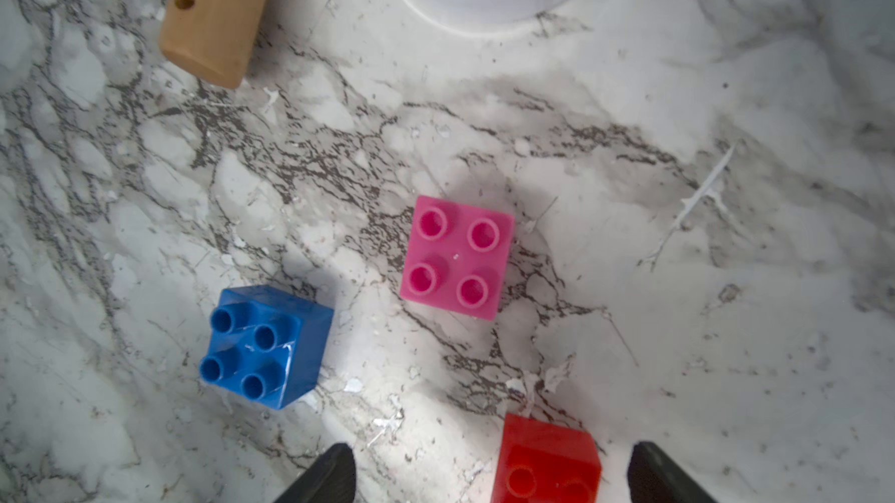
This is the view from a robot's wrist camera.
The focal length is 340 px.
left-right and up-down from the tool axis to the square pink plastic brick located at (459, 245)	left by 1 centimeter / up by 5 centimeters
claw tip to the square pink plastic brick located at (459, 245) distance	6 centimeters
